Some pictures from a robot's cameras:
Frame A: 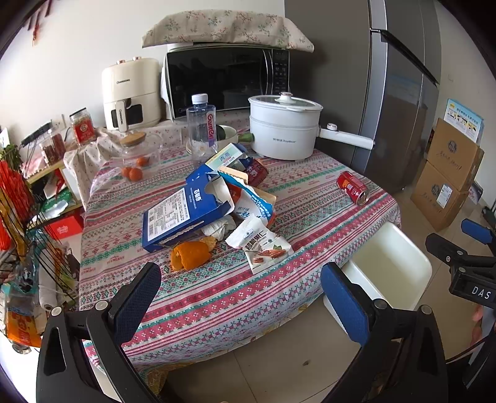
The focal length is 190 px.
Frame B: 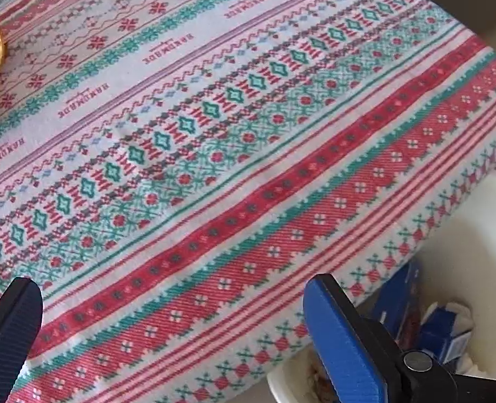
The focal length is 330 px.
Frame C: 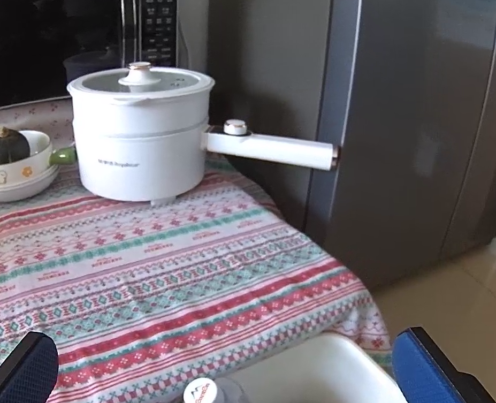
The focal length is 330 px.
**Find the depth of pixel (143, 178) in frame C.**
About 55.3 cm

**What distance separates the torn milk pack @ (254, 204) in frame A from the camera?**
About 35.0 cm

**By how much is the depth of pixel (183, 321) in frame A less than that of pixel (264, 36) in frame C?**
51.4 cm

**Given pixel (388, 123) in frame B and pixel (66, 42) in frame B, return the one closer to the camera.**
Pixel (388, 123) in frame B

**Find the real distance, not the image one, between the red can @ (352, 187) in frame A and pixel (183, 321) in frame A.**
About 43.6 cm

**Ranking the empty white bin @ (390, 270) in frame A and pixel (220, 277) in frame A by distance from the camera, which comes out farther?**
The empty white bin @ (390, 270) in frame A

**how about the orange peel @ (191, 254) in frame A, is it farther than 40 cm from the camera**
No

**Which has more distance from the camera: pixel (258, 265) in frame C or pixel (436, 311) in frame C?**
Pixel (436, 311) in frame C

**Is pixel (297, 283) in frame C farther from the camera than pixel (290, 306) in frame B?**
Yes

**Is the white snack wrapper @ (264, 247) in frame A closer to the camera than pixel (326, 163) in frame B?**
No

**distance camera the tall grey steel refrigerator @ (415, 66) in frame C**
About 60.4 cm

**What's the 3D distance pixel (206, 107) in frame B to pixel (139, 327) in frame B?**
About 13.4 cm

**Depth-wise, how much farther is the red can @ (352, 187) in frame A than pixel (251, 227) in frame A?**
About 9.0 cm

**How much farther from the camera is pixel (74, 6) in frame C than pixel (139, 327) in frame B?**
40.3 cm

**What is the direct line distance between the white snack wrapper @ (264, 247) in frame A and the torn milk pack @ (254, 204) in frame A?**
About 8.0 cm

